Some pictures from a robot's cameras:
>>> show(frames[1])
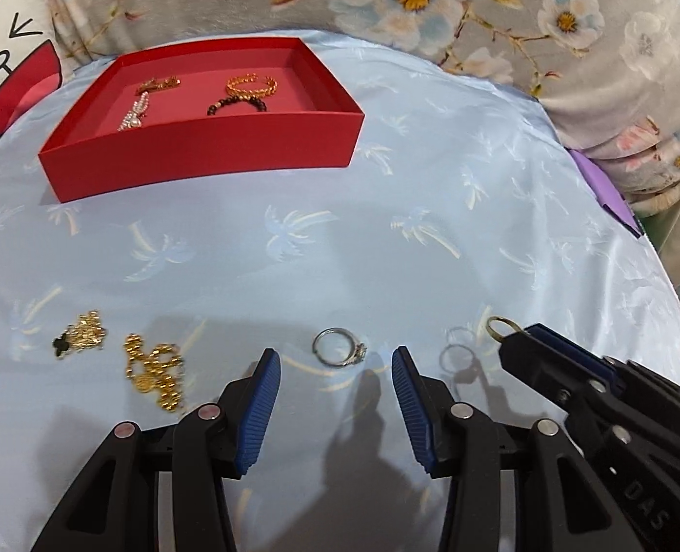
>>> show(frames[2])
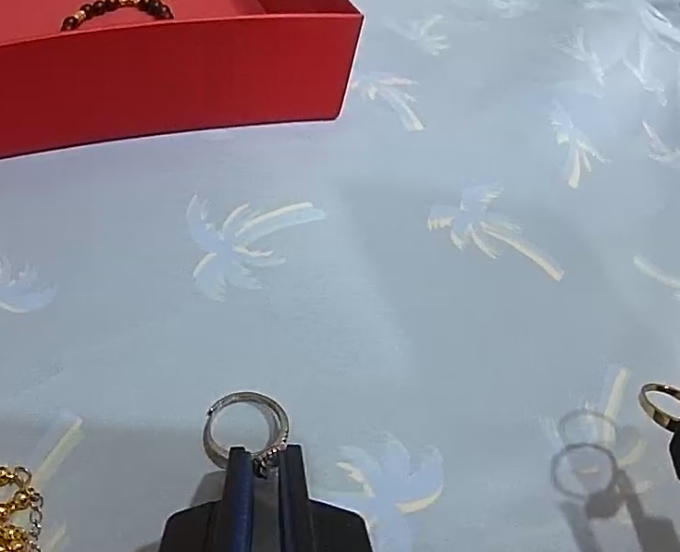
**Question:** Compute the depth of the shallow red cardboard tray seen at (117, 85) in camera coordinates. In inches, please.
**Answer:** 7.2

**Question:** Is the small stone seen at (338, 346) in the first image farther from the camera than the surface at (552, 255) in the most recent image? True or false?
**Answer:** false

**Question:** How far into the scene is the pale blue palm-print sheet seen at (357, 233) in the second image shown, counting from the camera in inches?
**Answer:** 7.5

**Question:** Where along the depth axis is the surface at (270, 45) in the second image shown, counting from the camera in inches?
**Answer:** 7.7

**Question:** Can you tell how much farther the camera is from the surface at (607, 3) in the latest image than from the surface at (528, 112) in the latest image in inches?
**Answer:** 4.9

